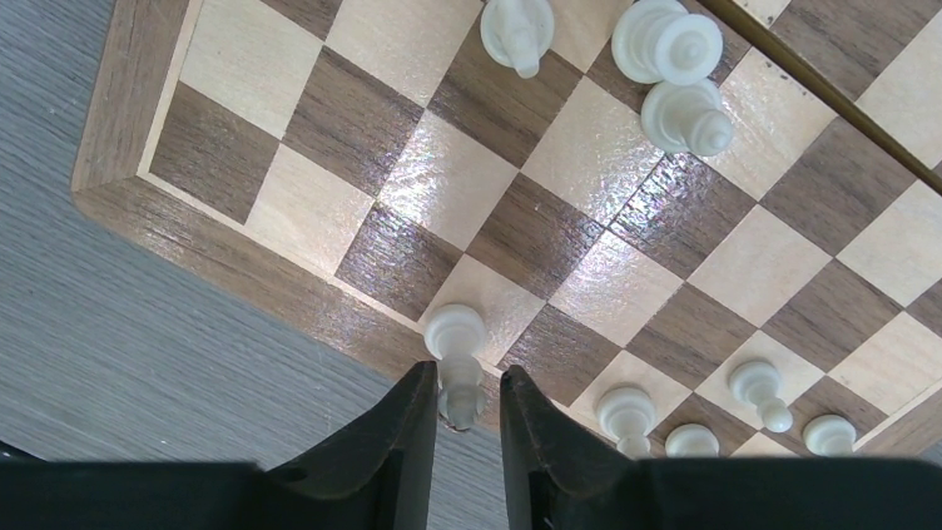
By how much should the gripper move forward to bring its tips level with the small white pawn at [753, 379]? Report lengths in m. Roughly 0.011 m.
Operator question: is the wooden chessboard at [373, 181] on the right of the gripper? No
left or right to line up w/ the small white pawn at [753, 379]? That's right.
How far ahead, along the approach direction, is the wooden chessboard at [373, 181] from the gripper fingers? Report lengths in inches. 1.8 in in the pointing direction.
